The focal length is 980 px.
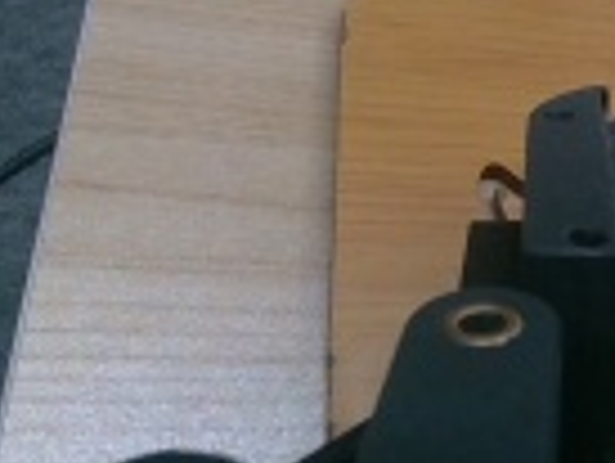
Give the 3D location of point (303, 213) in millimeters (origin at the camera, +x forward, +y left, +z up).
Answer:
(152, 0, 3)

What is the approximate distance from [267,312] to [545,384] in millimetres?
81

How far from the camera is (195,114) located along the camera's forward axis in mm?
158

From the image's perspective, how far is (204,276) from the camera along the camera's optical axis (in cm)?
14.7

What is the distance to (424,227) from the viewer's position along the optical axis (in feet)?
0.490

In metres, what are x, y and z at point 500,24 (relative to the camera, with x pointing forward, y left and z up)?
(0.164, -0.033, 0.035)

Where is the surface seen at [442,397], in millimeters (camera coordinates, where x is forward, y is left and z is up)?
(67, -9, -11)

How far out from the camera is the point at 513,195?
152mm

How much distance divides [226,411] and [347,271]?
0.081ft

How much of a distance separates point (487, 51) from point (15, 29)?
0.773 meters

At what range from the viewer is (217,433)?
0.138 meters

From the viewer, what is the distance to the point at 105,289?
5.77 inches

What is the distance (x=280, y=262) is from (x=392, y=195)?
1.9 cm

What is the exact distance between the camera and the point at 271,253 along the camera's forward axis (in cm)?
14.9

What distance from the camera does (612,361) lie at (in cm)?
8.0

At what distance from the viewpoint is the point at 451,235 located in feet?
0.488
